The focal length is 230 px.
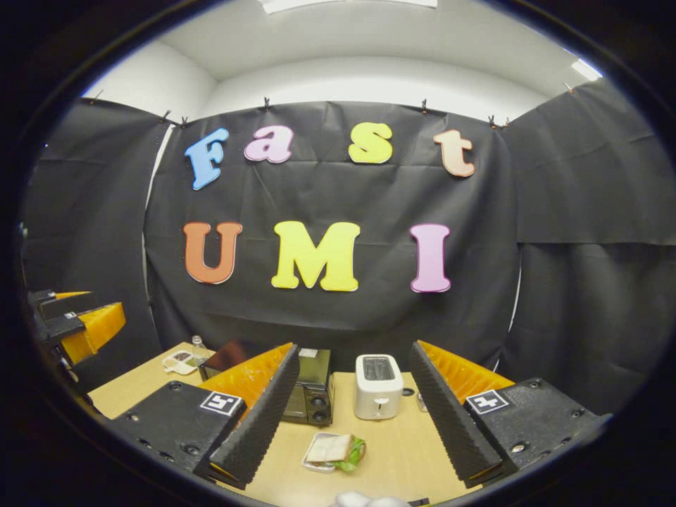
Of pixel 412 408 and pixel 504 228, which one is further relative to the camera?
pixel 504 228

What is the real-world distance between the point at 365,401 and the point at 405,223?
723mm

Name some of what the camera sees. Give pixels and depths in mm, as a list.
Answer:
- oven [311, 394]: 415 mm
- white toaster [377, 386]: 470 mm
- small food tray [180, 362]: 656 mm

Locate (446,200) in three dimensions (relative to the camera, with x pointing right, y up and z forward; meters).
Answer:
(0.457, 0.258, 0.848)

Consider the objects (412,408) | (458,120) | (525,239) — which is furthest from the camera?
(458,120)

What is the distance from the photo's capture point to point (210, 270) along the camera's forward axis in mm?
881

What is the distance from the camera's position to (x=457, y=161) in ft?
2.85

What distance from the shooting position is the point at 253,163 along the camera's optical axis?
92.9 cm

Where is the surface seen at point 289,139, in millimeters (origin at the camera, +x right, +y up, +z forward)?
(-237, 617, 923)

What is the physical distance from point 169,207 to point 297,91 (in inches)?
40.04

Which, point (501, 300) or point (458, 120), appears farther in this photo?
point (458, 120)

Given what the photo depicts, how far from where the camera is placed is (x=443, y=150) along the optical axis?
88.0 centimetres

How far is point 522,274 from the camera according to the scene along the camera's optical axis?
0.72 m

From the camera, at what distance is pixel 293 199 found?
0.91 m

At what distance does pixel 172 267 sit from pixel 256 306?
46.6 centimetres

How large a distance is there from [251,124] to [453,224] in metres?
1.14

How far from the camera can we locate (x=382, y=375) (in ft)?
1.71

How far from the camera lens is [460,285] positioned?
79.8 cm
